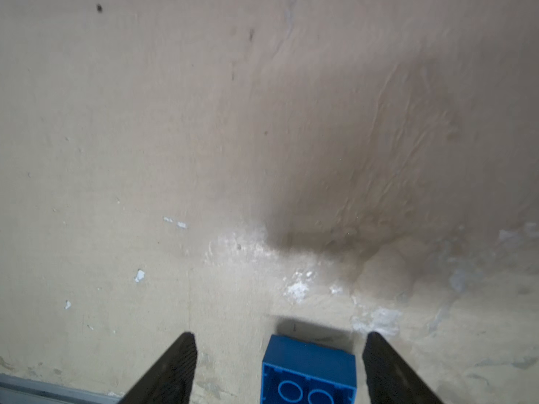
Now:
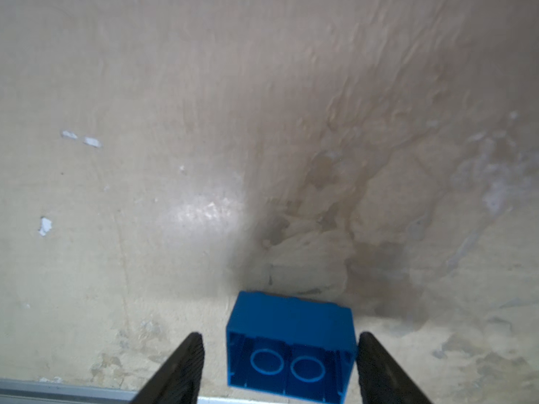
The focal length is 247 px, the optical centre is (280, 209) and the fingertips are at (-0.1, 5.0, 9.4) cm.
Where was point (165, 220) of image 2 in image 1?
[222, 278]
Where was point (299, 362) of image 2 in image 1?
[314, 394]
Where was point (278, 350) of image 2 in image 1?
[299, 383]
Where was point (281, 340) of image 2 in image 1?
[301, 375]
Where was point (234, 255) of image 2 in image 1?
[269, 306]
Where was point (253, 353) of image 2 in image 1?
[280, 383]
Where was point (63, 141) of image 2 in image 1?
[163, 223]
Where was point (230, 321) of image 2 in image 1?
[264, 357]
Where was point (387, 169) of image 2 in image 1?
[377, 255]
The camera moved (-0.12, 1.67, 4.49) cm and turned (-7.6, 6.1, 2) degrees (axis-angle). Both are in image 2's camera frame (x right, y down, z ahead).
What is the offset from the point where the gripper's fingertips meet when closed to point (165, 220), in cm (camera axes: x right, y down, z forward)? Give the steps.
In image 1: (222, 278)
Lens distortion: small
Corrected for the turn = (222, 278) rotated by (7.6, -6.1, -2) degrees = (197, 248)
Shift in x = 197 - 165 = 32 px
Pixels from centre = 197 - 280 = -83 px
Depth = (focal length * move right - pixels from centre * move ahead) / shift = (247 * (-0.12) - (-83) * 4.49) / 32 = (-29.64 - (-372.67)) / 32 = 343.03 / 32 = 10.7 cm
Right of the camera = (x - centre x) * depth / focal length = (165 - 280) * 10.7 / 247 = -5.0 cm
Down from the camera = (y - centre y) * depth / focal length = (220 - 209) * 10.7 / 247 = 0.5 cm
From the fingertips = (right, down, depth) - fingertips = (-5.0, 0.5, 10.7) - (-0.1, 5.0, 9.4) = (-4.9, -4.5, 1.3) cm
Would closing now pinch that exact spot? no
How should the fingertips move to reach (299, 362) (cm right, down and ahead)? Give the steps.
In image 1: (314, 394)
Lens distortion: small, but non-square pixels can throw off triangulation
Depth by eye ~ 9.7 cm
Right of the camera ~ 0.7 cm
Down from the camera ~ 5.6 cm
From the fingertips = (right, down, depth) - fingertips = (0.7, 5.6, 9.7) - (-0.1, 5.0, 9.4) = (0.8, 0.6, 0.3) cm
Would closing now pinch that exact spot? yes
